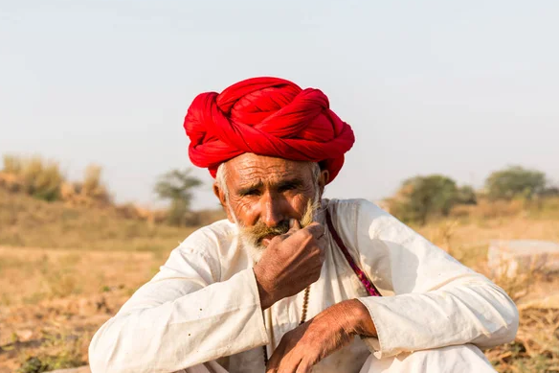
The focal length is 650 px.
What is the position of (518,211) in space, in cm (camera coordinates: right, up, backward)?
(738, -77, -2020)

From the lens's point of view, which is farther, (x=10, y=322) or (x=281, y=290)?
(x=10, y=322)

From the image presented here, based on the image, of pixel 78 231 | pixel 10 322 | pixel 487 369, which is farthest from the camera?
pixel 78 231

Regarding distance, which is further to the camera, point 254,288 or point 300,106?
point 300,106

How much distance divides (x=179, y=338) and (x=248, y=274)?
368mm

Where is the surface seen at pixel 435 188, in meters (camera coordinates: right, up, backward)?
(5.07, -0.06, -21.30)

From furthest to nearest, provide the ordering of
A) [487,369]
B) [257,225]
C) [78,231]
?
[78,231] > [257,225] > [487,369]

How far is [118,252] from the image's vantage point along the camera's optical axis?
15429mm

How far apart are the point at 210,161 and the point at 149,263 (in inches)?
391

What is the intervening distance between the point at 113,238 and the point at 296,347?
56.1 ft

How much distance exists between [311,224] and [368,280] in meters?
0.60

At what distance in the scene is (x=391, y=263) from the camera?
3.13 meters

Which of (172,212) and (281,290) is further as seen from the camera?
(172,212)

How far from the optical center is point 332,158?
3409mm

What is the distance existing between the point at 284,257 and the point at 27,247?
15255 mm

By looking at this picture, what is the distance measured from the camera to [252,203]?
3157mm

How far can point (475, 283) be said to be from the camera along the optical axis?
2.94 meters

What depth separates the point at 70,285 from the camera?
28.0 ft

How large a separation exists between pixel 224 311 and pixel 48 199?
2372 centimetres

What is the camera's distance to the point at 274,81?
127 inches

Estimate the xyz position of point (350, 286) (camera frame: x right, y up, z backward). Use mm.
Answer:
(353, -492, -3236)

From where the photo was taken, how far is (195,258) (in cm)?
311

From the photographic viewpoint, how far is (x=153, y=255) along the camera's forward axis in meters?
14.2
